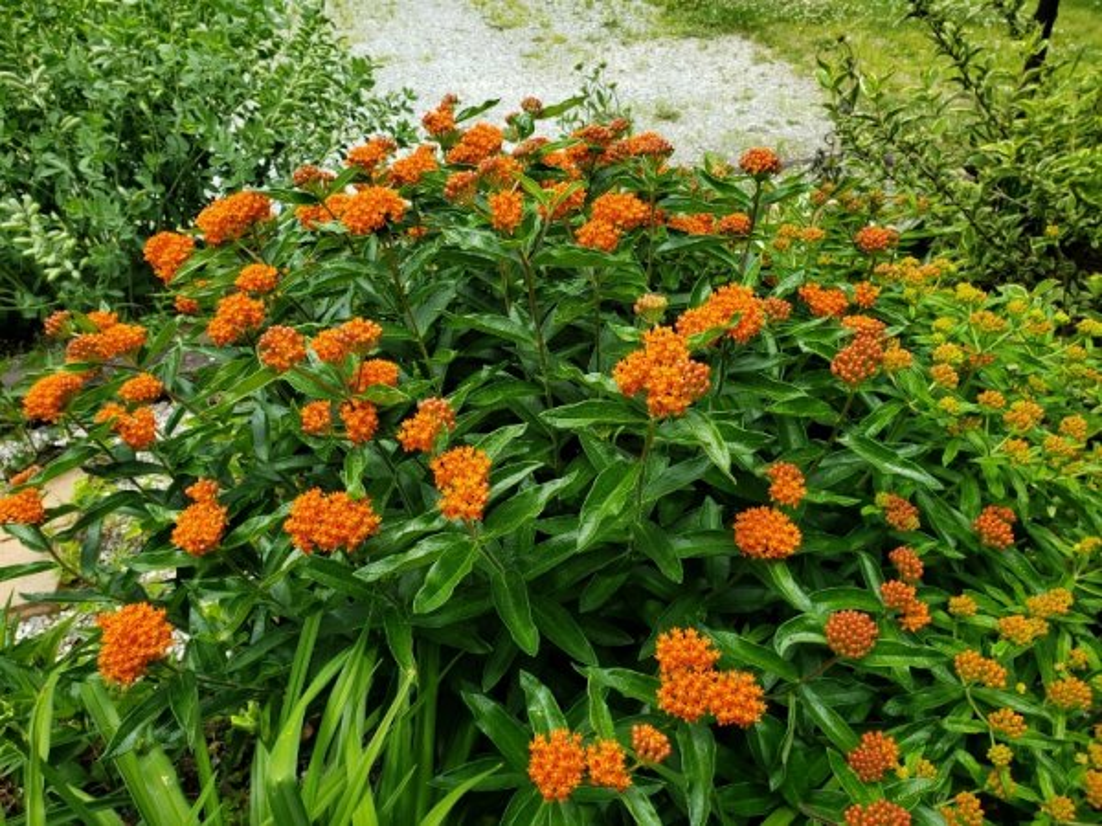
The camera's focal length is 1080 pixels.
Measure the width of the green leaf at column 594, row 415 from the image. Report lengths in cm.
1.7 cm
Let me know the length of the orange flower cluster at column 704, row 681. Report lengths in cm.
7.8 cm
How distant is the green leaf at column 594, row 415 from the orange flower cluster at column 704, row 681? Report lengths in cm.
18.5 cm
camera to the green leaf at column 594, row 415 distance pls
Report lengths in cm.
72.2 cm
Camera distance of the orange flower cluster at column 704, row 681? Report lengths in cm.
67.8 cm
